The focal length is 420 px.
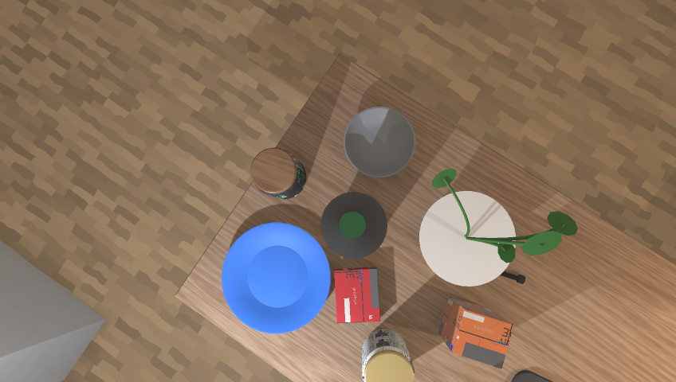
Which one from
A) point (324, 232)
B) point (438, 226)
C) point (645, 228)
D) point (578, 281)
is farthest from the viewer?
point (645, 228)

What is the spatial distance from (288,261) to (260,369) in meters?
0.95

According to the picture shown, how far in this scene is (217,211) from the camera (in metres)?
1.61

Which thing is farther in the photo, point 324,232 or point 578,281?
point 578,281

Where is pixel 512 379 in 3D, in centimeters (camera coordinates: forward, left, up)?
(74.9, -30.9, -33.3)

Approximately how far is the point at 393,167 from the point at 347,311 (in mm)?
272

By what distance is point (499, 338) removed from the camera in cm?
64.1

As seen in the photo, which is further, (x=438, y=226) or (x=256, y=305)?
(x=256, y=305)

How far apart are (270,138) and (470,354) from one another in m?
1.17

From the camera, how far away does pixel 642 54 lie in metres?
1.57

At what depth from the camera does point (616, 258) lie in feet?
2.49

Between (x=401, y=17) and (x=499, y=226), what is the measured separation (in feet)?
4.00

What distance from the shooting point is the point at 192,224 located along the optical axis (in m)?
1.61

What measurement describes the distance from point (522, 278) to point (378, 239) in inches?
14.11

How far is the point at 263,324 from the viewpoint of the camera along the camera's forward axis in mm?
768

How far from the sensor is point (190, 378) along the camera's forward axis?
156.4 centimetres

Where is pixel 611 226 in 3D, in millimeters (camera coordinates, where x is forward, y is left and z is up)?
(764, -492, -64)

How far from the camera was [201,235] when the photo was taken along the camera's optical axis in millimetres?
1606

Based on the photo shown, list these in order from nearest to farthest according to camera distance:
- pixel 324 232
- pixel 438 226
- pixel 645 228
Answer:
pixel 324 232
pixel 438 226
pixel 645 228

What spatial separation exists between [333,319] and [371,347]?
0.12 m

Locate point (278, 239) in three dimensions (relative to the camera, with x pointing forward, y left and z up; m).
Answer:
(0.788, 0.110, -0.090)

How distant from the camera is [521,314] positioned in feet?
2.50
